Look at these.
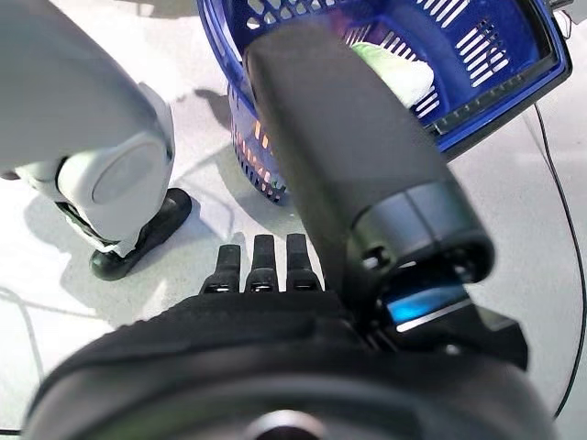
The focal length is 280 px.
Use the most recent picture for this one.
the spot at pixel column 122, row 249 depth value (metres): 0.423
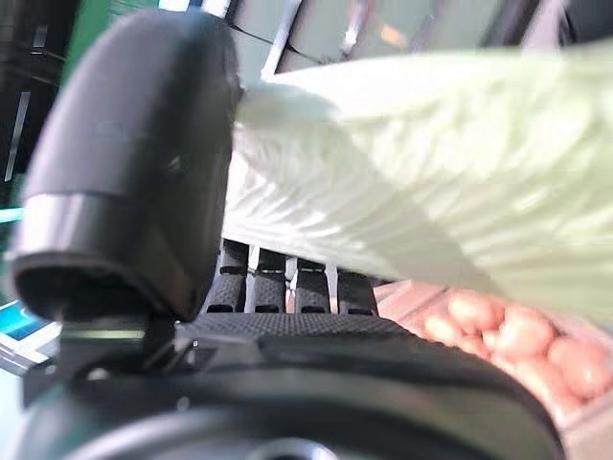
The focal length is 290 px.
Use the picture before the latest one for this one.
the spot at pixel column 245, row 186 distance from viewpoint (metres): 0.574
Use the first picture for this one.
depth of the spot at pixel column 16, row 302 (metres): 0.433
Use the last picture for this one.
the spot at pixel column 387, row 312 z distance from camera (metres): 0.730
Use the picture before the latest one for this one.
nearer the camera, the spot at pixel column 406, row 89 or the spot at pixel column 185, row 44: spot at pixel column 406, row 89
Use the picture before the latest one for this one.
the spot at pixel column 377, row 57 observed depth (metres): 0.428
